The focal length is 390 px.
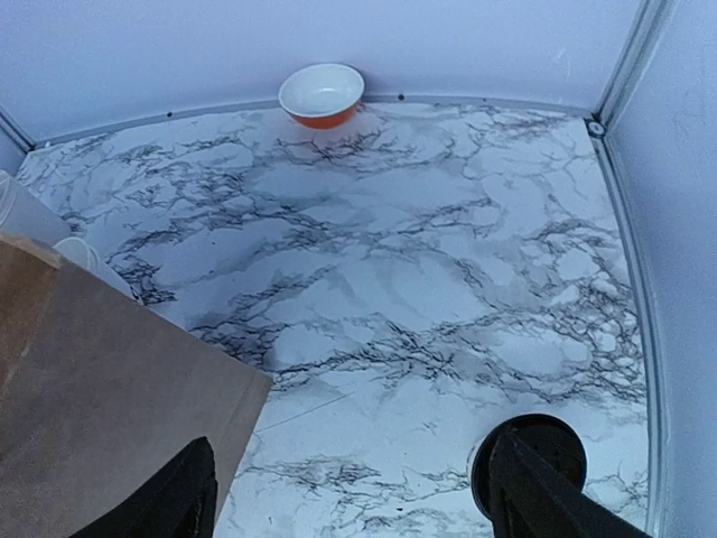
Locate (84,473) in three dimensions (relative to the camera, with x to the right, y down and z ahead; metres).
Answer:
(-0.122, 0.096, 0.131)

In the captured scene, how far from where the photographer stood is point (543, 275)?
1.319ft

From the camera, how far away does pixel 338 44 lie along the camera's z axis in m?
0.489

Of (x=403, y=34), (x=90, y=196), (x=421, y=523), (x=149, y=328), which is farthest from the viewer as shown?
(x=90, y=196)

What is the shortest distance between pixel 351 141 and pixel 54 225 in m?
0.470

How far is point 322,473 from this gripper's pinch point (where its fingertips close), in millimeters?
292

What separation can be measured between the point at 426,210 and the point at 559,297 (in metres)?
0.188

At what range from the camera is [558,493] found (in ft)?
0.201

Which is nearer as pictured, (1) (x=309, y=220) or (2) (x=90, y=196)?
(1) (x=309, y=220)

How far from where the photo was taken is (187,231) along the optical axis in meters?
0.482

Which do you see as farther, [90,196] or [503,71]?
[90,196]

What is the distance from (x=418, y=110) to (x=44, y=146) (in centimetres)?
80.1

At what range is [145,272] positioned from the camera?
0.463m

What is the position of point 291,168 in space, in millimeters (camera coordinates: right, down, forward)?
(-77, -130, 505)

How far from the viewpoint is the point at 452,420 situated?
0.350 meters

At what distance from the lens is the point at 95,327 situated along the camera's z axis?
0.129 meters

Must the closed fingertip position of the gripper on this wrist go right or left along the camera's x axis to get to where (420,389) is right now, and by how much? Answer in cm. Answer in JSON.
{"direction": "right", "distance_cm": 7.0}

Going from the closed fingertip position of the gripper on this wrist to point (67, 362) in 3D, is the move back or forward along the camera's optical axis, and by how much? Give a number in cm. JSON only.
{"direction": "forward", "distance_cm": 2.3}

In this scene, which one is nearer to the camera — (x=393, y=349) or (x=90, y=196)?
(x=393, y=349)

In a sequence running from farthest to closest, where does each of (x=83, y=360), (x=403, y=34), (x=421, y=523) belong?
(x=403, y=34) → (x=421, y=523) → (x=83, y=360)

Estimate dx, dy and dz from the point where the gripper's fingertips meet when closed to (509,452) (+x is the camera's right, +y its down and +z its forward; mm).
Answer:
(38, -6, -11)

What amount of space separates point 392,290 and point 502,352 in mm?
135

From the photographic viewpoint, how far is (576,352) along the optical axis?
1.182 feet

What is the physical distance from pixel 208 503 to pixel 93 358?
0.085m

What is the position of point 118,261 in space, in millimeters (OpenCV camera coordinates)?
(-324, -5, 477)

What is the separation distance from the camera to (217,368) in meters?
0.238

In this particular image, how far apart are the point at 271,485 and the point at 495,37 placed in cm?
61.3
